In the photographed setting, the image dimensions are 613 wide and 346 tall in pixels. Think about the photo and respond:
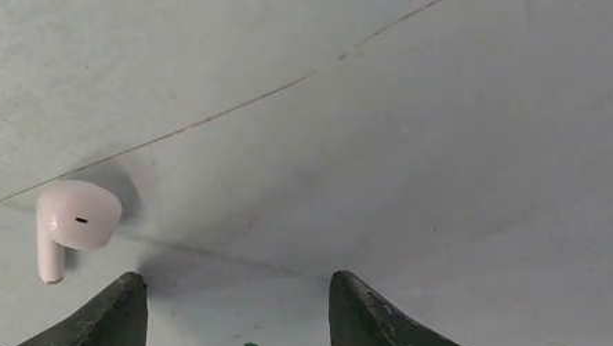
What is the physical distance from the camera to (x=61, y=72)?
0.12 meters

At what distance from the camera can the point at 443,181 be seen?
0.461 ft

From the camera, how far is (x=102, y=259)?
0.14 metres

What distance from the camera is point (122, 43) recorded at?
0.12 m

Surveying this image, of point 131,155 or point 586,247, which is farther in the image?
point 586,247

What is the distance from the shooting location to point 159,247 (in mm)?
142

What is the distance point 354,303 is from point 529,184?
0.178ft

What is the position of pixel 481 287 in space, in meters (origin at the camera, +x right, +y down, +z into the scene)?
(0.044, 0.029, 0.156)

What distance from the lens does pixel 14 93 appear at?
0.12m

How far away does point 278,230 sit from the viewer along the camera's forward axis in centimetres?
14.2

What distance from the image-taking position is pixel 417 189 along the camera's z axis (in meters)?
0.14

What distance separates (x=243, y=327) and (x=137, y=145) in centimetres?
5.8

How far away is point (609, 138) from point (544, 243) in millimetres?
29

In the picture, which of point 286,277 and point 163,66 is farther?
point 286,277

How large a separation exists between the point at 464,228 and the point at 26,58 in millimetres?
106

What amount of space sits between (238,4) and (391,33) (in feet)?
0.10

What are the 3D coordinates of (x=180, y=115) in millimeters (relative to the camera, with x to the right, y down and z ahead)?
(-27, -12, 127)

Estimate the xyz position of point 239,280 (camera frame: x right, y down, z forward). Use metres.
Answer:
(-0.017, 0.027, 0.148)

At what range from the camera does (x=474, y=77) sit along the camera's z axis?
0.425 ft

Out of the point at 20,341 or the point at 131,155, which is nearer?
the point at 131,155

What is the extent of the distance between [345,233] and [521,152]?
43mm
